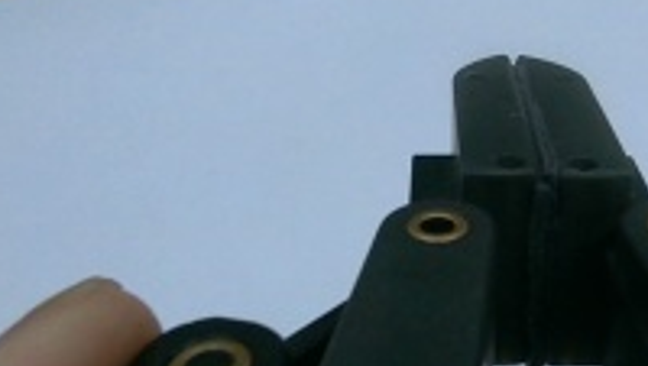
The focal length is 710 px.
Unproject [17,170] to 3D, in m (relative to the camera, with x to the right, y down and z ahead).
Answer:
(-0.122, -0.006, 0.317)

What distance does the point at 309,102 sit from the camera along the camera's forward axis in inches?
12.72

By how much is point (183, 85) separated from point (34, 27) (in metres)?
0.108

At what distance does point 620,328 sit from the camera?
79 millimetres

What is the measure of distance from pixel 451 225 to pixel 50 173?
0.865ft

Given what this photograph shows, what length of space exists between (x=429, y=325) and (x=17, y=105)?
0.326m

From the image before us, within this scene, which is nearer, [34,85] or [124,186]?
[124,186]

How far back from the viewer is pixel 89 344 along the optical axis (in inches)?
2.67

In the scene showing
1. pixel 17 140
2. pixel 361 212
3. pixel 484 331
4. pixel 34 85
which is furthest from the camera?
pixel 34 85

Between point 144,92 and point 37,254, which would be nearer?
point 37,254

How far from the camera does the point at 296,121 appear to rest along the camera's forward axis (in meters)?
0.314

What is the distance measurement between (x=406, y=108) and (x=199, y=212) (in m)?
0.097

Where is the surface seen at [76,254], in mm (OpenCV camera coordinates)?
(-87, 25, 278)

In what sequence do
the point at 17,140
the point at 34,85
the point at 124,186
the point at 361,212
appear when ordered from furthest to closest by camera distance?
the point at 34,85 > the point at 17,140 > the point at 124,186 > the point at 361,212

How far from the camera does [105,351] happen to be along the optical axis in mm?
68

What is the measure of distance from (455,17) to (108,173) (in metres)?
0.182

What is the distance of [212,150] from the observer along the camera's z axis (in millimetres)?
308

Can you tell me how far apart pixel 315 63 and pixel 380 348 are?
0.292 meters

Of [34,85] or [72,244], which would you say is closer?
[72,244]

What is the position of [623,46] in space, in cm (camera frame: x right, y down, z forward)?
(14.6, -6.7, 32.2)

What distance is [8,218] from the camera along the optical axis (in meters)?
0.296

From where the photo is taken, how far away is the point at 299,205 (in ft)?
0.910

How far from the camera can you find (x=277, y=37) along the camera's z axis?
36.6 cm
